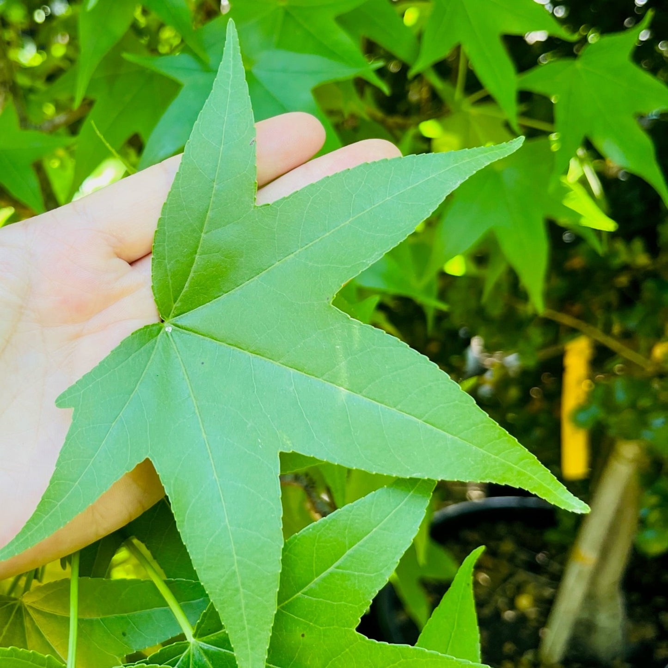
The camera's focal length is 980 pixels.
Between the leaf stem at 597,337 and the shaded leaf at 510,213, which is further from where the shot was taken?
the leaf stem

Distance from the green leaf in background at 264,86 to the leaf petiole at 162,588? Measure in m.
0.236 metres

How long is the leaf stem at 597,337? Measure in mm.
82 millimetres

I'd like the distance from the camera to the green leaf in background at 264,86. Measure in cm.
46.9 centimetres

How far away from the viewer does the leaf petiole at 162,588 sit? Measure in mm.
395 millimetres

